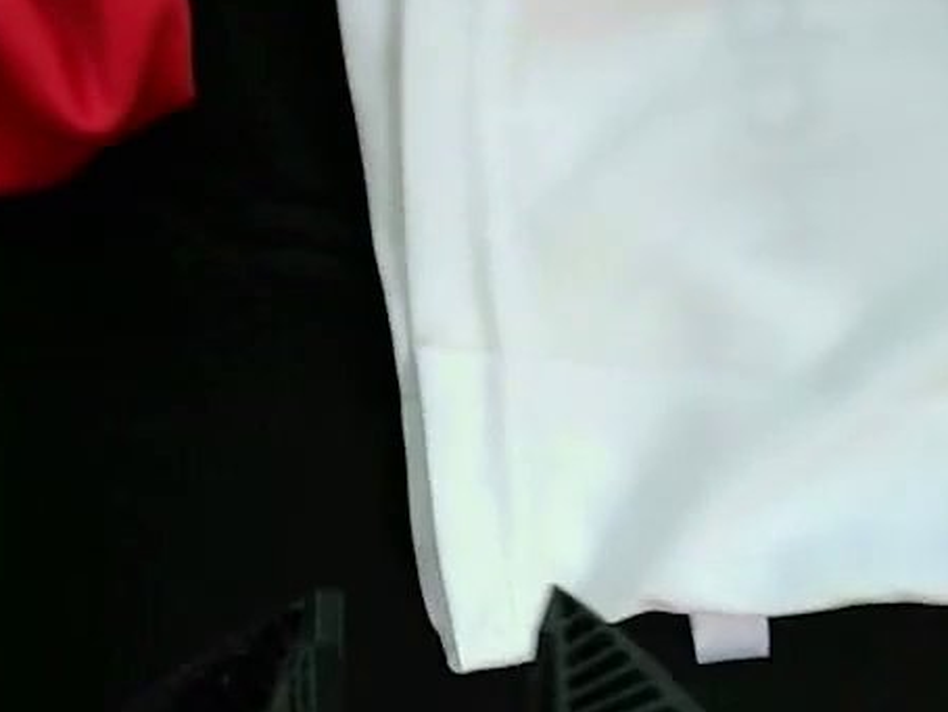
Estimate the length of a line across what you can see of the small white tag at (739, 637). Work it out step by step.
Physical size ≈ 1.5 cm
Opposite edges: (694, 637), (769, 637)
Apparent size = 769 − 694 = 75 px
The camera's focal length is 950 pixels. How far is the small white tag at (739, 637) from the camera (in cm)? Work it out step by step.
Distance = focal length × physical size ÷ apparent size = 950 × 1.5 ÷ 75 = 19.0 cm
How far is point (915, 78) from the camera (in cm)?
18.5
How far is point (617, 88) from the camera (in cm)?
18.5
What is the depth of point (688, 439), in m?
0.19
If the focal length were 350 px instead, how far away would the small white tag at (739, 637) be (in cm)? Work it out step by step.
Distance = focal length × physical size ÷ apparent size = 350 × 1.5 ÷ 75 = 7.0 cm
